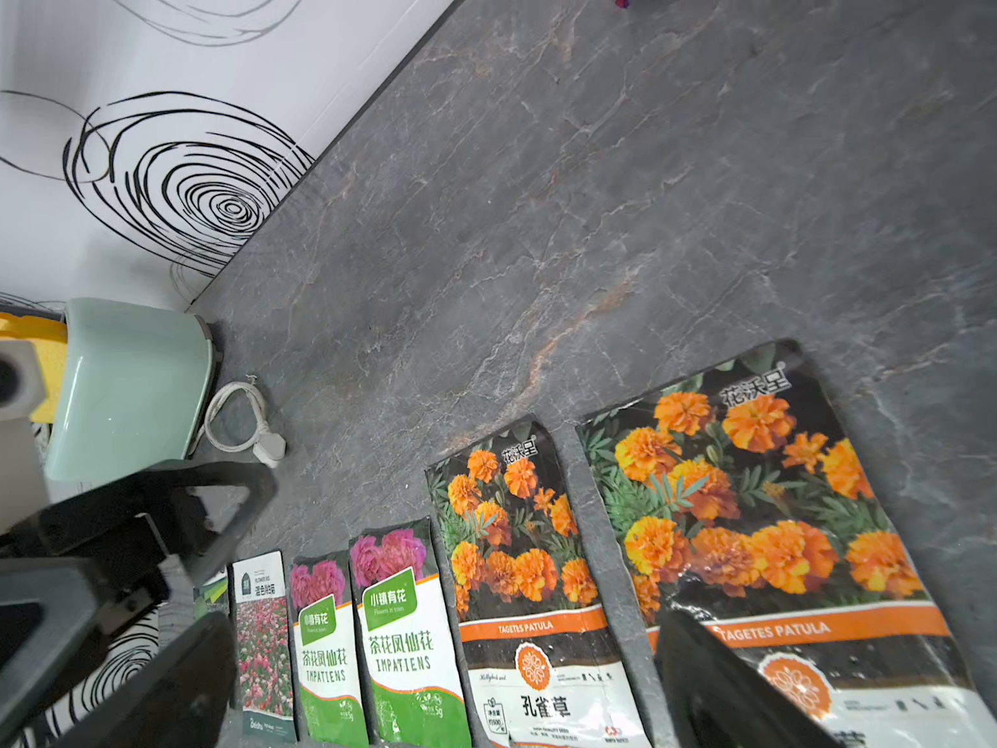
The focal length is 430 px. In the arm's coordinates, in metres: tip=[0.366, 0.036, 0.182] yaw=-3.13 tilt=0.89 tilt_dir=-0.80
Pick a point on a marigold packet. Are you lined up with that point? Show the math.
Marigold packet: pixel (549, 683)
Where the gripper would land if lowered vertically: (667, 527)
Gap right in the image: about -0.070 m
Gap up in the image: about -0.090 m
Image right, in the arm's axes = (cos(yaw), sin(yaw)) = (cos(-3.13), sin(-3.13)) = (-1.000, -0.012)
Image up, in the arm's axes = (-sin(yaw), cos(yaw)) = (0.012, -1.000)
Move = gap right * image right + gap up * image up = -0.070 * (-1.000, -0.012) + (-0.090) * (0.012, -1.000) = (0.069, 0.091) m
Target = tip + move = (0.366, 0.036) + (0.069, 0.091) = (0.435, 0.127) m
Length of the move = sqrt(0.069^2 + 0.091^2) = 0.114 m
Lined up (within 0.02 m)? 0.114 >= 0.02, so no
